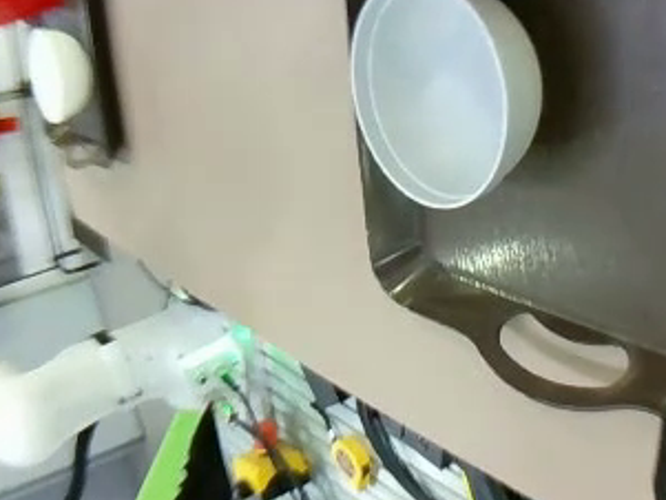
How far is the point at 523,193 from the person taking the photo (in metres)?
0.412

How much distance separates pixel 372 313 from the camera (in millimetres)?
575

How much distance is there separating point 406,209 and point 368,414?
46.4cm

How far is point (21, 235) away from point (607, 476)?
4.608 metres

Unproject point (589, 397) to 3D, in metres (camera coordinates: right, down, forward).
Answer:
(0.125, 0.074, 0.377)

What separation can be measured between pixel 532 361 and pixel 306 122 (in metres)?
0.246

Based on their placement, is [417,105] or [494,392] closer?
[417,105]

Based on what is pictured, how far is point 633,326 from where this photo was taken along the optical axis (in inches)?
14.78

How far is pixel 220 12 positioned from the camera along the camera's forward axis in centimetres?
63.1

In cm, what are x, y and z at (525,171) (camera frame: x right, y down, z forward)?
(9.9, -4.0, 40.6)

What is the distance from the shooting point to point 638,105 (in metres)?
0.334

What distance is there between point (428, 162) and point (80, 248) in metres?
4.575

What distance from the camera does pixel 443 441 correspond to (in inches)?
21.80

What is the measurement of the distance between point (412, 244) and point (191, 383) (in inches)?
27.98

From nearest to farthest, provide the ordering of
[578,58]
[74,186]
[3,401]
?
[578,58] → [3,401] → [74,186]

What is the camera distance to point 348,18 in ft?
1.631

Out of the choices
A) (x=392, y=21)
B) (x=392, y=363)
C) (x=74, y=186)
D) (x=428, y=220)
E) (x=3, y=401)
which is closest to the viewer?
(x=392, y=21)

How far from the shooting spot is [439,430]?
55.2 cm

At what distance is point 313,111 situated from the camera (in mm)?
562

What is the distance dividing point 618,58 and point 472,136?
96mm

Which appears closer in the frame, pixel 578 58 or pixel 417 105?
pixel 578 58

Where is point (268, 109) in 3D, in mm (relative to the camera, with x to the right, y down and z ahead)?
(-50, -107, 610)

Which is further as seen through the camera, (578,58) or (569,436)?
(569,436)
